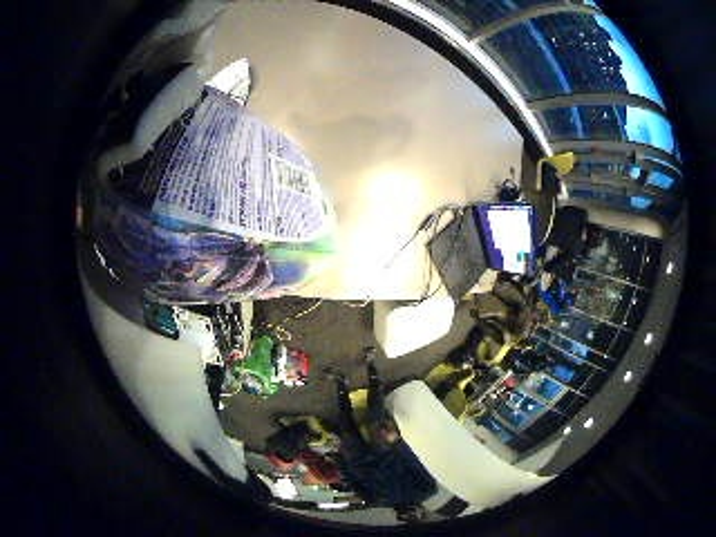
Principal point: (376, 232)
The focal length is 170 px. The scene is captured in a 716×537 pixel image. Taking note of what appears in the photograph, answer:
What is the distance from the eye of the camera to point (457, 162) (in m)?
0.555

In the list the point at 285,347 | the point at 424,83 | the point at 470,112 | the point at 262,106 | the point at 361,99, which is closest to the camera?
the point at 262,106

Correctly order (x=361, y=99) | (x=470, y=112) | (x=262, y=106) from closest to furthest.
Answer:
(x=262, y=106)
(x=361, y=99)
(x=470, y=112)

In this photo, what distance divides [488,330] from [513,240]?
1346 millimetres

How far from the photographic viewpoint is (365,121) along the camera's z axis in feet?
1.328

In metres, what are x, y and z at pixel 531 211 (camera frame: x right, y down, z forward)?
(0.485, -0.039, 0.425)

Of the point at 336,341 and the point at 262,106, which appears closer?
the point at 262,106

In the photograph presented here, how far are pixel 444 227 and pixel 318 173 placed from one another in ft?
1.419

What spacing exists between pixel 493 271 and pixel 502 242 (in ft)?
0.989

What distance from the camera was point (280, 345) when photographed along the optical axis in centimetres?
101.6

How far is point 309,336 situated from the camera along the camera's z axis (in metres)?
1.110

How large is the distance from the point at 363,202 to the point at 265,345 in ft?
4.259

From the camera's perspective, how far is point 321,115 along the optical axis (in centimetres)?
35.7

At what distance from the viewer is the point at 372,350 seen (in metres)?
1.324

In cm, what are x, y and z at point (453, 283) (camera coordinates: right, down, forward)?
(28.5, 23.5, 61.4)

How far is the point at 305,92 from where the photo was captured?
329mm

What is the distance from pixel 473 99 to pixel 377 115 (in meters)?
0.496

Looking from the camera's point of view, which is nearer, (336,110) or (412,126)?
(336,110)

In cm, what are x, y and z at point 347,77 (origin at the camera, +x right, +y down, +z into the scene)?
(-9.1, -40.1, 36.2)

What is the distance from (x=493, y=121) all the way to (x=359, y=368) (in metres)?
2.192

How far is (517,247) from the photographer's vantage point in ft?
1.712

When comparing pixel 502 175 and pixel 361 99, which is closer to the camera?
pixel 361 99

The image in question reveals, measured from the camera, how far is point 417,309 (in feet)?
3.458
